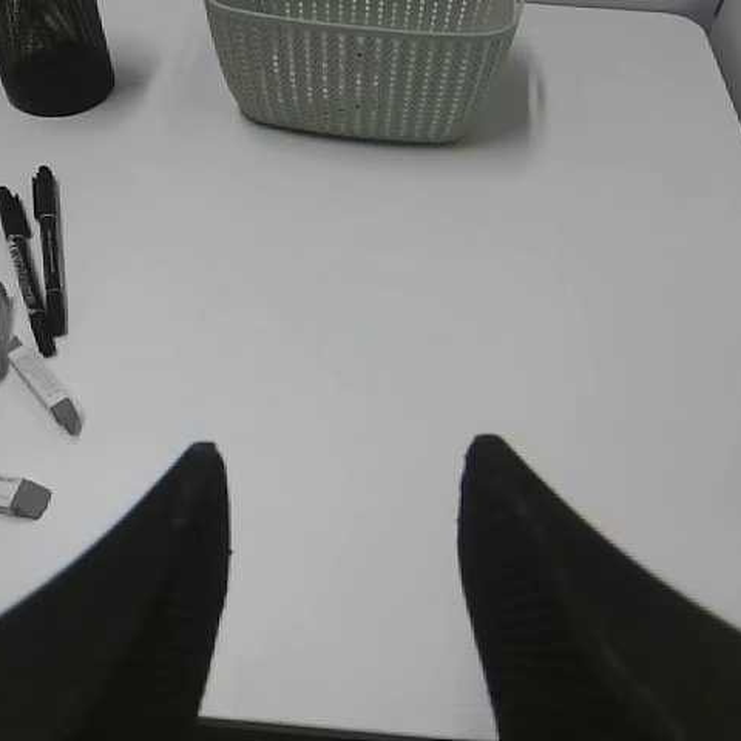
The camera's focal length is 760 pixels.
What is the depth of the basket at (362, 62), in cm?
49.2
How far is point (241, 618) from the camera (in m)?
0.326
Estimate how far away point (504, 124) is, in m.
0.537
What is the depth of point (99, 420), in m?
0.382
